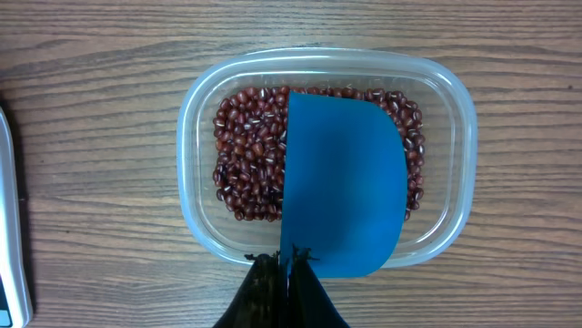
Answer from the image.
depth of the point at (506, 85)
[metres] No need to be exact.
=> 0.22
What distance is the point at (335, 17) from the camera at? [metres] No need to be exact.
=> 0.21
Out of the point at (380, 103) and the point at (564, 245), which one is the farther away?
=> point at (564, 245)
What's the camera depth reading for the point at (141, 107)? [metres] No need to be exact.
=> 0.22
what is distance of the point at (84, 113) to the camera
[metres] No need to be exact.
=> 0.22
Find the distance between the point at (53, 119) and the camera. [metres] No need to be exact.
=> 0.22
